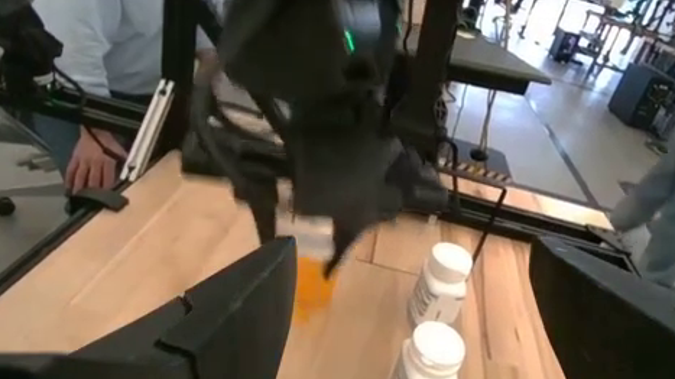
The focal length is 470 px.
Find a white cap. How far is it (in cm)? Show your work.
Position in the image: (451, 258)
Opposite edges: (431, 257), (469, 269)
Span in pixels = √((469 − 431)² + (269 − 257)²) = 40 px
True span ≈ 3.7 cm
Depth = focal length × true span / span in pixels = 470 × 3.7 / 40 = 43.5 cm
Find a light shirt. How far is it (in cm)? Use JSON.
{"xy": [97, 3], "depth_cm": 79.2}
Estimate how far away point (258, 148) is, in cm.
29.4
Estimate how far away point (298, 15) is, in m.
0.208
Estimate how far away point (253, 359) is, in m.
0.077
